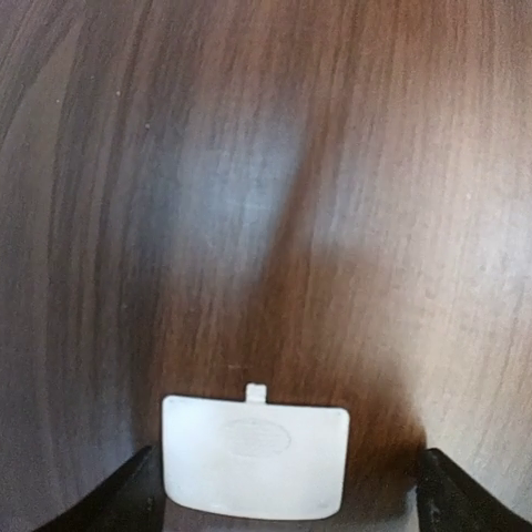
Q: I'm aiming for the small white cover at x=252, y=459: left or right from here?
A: left
